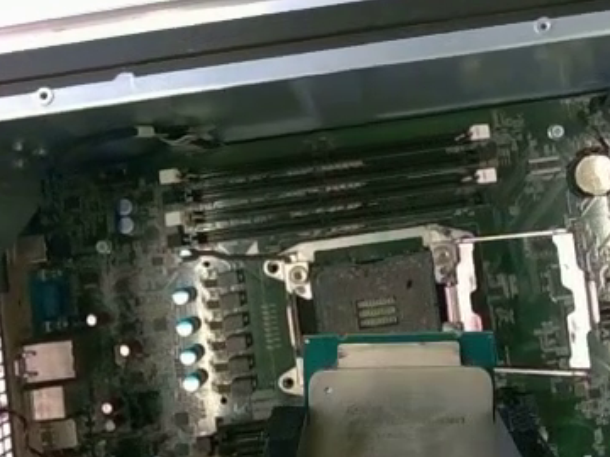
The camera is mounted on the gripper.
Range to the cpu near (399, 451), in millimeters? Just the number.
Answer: 160
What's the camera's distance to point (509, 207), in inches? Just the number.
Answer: 12.6
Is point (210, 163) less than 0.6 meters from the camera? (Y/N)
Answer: Y.
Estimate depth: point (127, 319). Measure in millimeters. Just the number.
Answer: 339
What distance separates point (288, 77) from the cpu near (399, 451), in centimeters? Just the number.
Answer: 10.0
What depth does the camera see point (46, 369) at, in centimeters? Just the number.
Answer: 31.3
